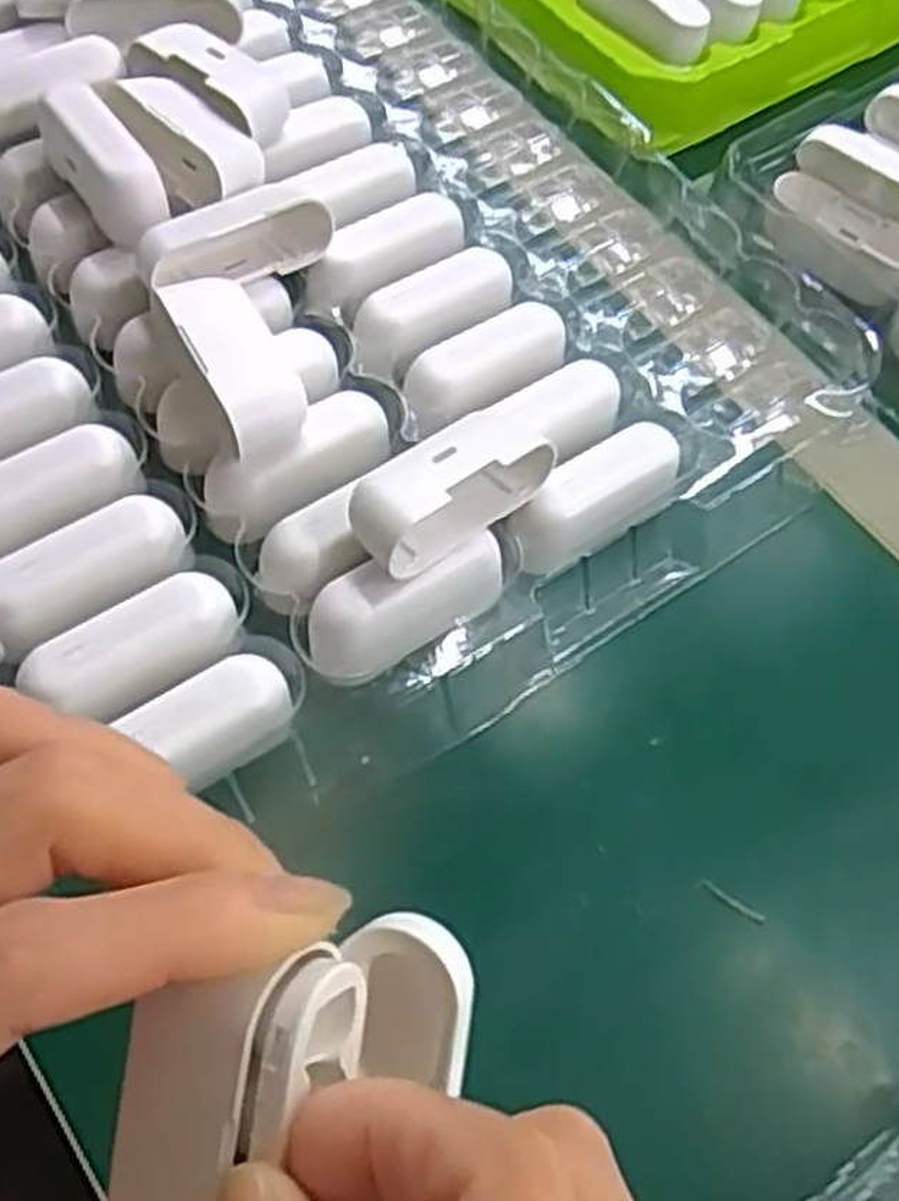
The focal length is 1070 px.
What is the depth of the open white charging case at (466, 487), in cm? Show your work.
Edges: (362, 547), (535, 430)
Physical size ≈ 6.2 cm
Apparent size = √((535 - 362)² + (547 - 430)²) = 209 px
Depth = focal length × physical size / apparent size = 1070 × 6.2 / 209 = 31.7 cm
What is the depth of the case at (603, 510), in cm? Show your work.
Edges: (506, 551), (679, 446)
Physical size ≈ 6.4 cm
Apparent size = √((679 - 506)² + (551 - 446)²) = 202 px
Depth = focal length × physical size / apparent size = 1070 × 6.4 / 202 = 33.9 cm
